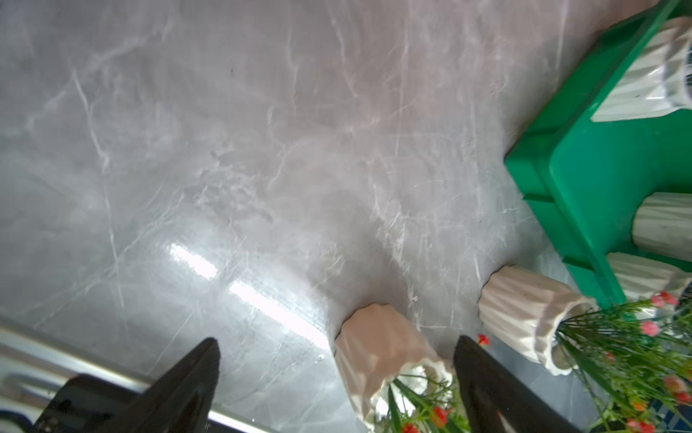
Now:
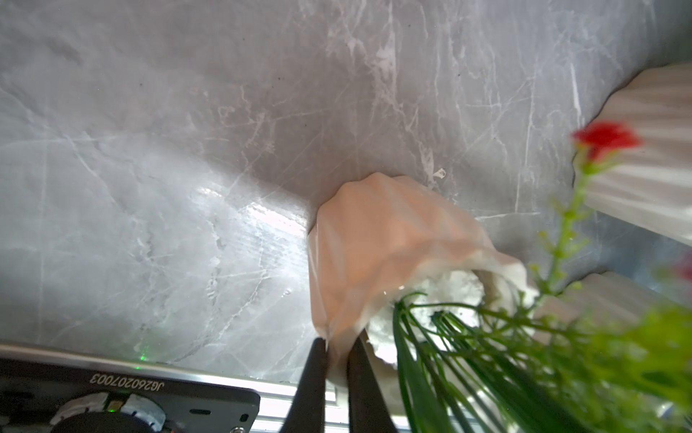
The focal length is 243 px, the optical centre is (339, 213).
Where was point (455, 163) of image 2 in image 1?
[423, 294]
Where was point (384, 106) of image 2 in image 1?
[395, 262]
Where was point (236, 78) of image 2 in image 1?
[335, 240]
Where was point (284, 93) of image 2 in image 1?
[353, 249]
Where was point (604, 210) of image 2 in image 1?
[493, 332]
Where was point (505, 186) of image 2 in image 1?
[446, 310]
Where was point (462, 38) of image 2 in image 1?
[431, 240]
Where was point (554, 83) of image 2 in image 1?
[468, 265]
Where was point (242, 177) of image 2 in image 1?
[320, 284]
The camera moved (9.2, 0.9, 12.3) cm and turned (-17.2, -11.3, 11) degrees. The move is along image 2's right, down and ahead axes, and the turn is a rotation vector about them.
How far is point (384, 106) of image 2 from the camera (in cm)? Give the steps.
Match in image 1: (395, 262)
Lens distortion: small, but non-square pixels can throw off triangulation
Depth ≈ 13.3 cm
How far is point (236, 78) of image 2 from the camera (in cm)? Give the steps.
Match in image 1: (335, 240)
Lens distortion: small, but non-square pixels can throw off triangulation
Depth ≈ 11.7 cm
